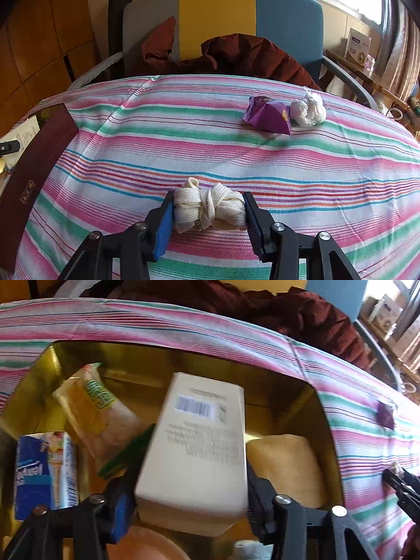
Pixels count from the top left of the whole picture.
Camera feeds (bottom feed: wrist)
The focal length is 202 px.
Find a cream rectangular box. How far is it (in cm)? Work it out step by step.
Pixel: (194, 446)
Edges: (148, 445), (245, 466)
Apparent size = √((245 - 148)² + (466 - 445)²) = 99 px
Actual size ≈ 4.8 cm
Depth = focal length · actual size / apparent size = 202 · 4.8 / 99 = 9.8 cm
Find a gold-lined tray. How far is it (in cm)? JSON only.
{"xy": [30, 387], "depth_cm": 14.7}
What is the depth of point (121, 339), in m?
0.250
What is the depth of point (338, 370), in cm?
31.3
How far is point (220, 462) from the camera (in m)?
0.093
